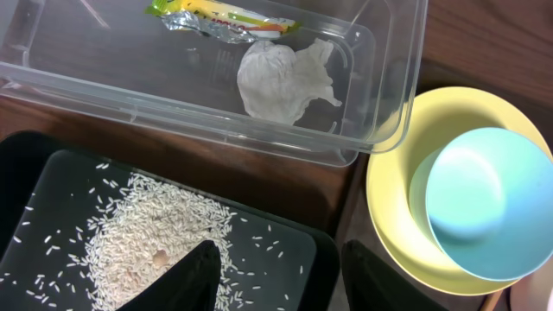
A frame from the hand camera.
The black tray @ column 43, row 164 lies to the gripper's left.
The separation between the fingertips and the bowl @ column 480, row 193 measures 26.4 cm.
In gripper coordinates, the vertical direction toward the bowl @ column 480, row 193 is down.
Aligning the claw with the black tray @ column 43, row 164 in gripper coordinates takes 20.3 cm to the left and 4.0 cm down.
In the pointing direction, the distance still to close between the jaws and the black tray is 14.1 cm.
